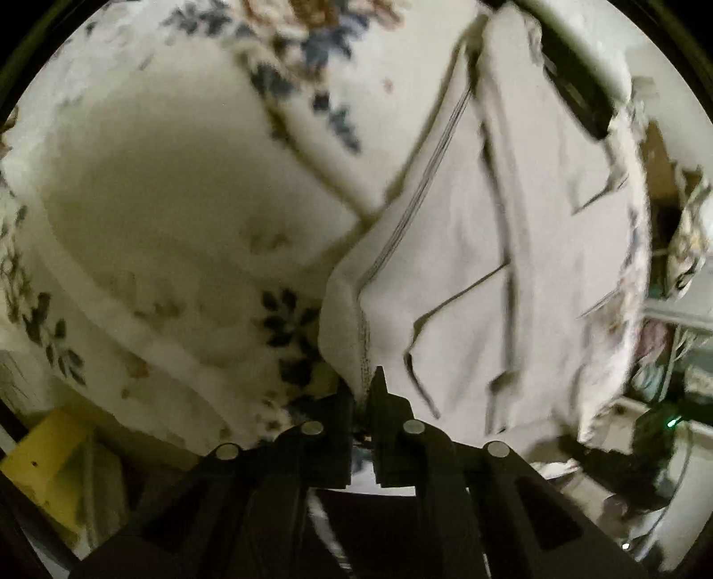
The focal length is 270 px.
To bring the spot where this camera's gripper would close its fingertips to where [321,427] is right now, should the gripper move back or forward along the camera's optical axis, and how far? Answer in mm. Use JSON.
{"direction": "back", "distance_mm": 54}

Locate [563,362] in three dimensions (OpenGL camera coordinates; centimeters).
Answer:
(22.3, -6.9, -23.4)

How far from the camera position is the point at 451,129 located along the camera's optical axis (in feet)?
0.431

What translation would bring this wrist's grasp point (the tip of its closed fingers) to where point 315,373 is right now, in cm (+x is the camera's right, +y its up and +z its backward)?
(-2.5, -0.5, -1.2)

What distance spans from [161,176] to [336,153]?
0.090 m

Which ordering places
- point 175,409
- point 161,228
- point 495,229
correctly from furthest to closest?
point 495,229 > point 175,409 > point 161,228

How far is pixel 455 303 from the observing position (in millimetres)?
169

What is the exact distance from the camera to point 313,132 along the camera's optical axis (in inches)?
4.45

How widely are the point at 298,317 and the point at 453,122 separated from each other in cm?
14.5

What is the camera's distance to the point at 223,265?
0.401ft

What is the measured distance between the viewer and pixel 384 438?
77mm

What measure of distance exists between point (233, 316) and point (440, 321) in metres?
0.123

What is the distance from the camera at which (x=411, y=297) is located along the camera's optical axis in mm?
154

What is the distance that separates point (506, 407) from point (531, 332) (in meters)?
0.074

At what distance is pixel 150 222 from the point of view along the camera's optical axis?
0.104 metres

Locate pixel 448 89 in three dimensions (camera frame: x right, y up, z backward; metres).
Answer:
(0.050, 0.121, -0.116)

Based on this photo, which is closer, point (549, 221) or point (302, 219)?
point (302, 219)

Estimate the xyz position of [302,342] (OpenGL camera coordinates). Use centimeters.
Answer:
(-3.1, -2.3, -14.1)

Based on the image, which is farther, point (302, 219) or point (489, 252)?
point (489, 252)

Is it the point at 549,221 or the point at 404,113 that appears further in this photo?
the point at 549,221

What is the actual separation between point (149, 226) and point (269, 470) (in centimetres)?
12.6

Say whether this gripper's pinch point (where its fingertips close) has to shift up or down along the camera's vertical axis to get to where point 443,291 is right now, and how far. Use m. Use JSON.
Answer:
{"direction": "up", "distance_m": 0.040}

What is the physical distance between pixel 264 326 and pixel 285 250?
0.041 m

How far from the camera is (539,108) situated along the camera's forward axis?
0.470 ft

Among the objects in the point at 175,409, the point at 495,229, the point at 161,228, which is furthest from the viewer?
the point at 495,229

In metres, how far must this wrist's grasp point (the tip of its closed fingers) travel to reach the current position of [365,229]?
0.073

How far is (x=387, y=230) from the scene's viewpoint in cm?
13.5
